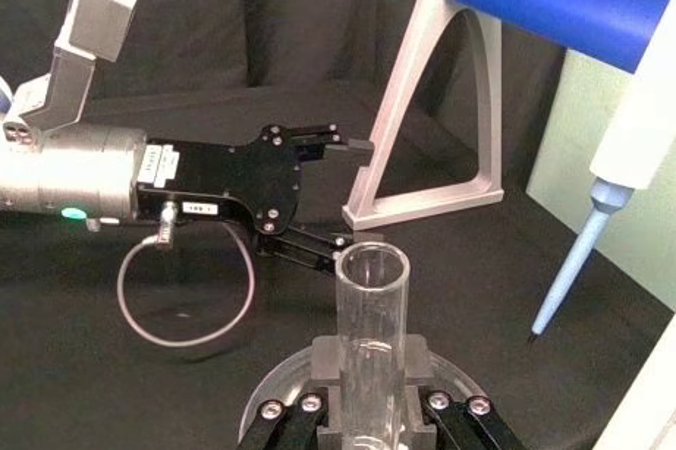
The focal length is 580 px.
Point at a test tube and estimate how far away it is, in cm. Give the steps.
Pixel: (371, 267)
Edges: (340, 356), (403, 356)
Span in pixels = 403 - 340 = 63 px
Physical span ≈ 1.5 cm
Distance = focal length · physical span / span in pixels = 580 · 1.5 / 63 = 13.8 cm
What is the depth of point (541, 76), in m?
0.917
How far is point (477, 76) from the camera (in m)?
0.514
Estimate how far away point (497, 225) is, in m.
0.542
